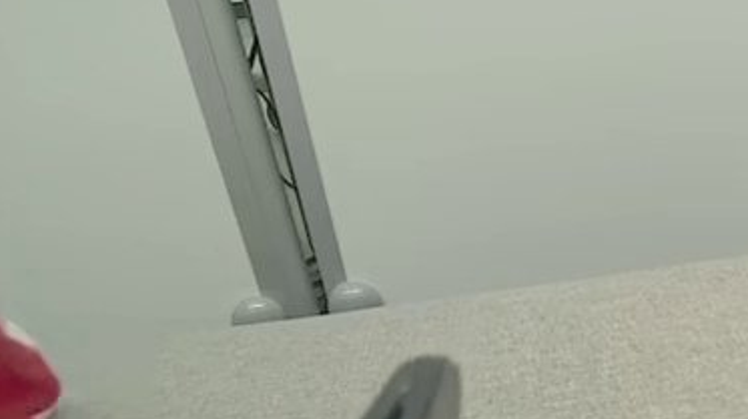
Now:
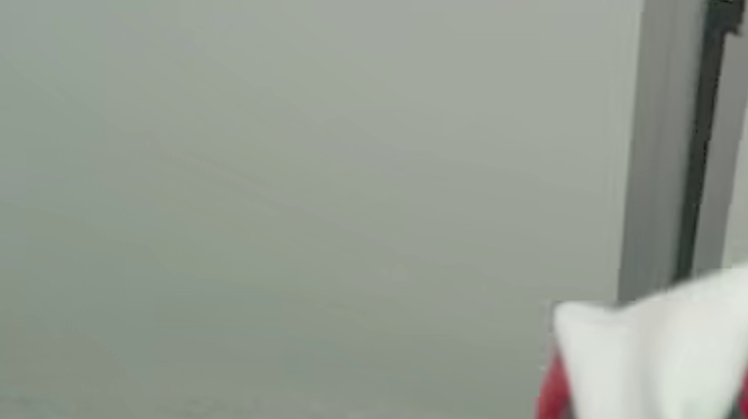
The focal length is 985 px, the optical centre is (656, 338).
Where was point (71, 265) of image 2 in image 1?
out of view
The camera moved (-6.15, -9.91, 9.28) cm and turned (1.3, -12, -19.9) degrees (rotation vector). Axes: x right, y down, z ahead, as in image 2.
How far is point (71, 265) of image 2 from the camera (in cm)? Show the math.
Match in image 1: out of view, so can't triangulate
Depth: about 73.2 cm
